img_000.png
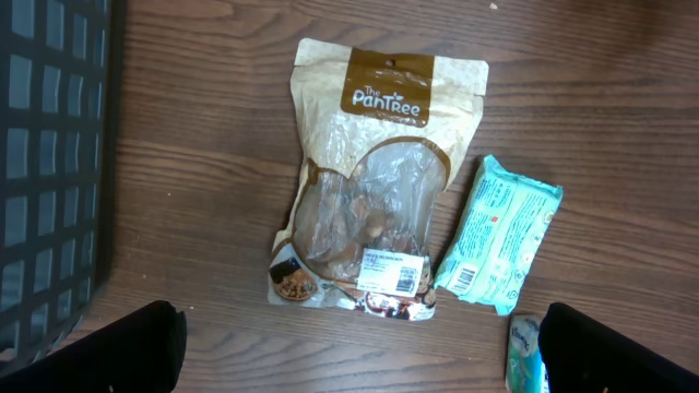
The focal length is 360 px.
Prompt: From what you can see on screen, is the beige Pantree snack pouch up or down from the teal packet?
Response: up

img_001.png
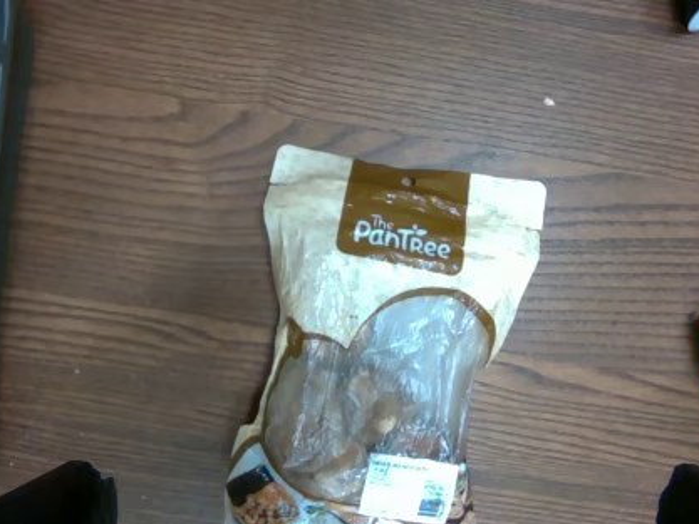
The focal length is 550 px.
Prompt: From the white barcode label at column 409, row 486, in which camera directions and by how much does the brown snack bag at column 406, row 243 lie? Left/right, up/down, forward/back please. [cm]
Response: left by 0.2 cm, up by 13.2 cm, forward by 0.1 cm

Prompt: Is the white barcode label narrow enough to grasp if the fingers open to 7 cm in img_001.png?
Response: yes

